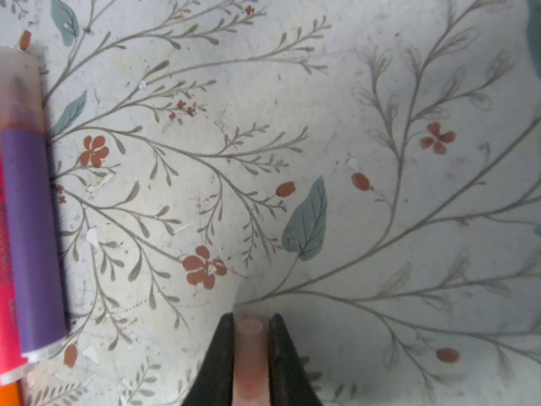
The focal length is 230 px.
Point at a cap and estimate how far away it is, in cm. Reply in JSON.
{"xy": [18, 88], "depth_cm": 10.6}
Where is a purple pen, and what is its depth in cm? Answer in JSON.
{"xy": [31, 224], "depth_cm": 10.3}
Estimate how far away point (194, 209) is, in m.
0.10
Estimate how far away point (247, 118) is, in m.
0.10
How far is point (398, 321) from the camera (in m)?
0.09
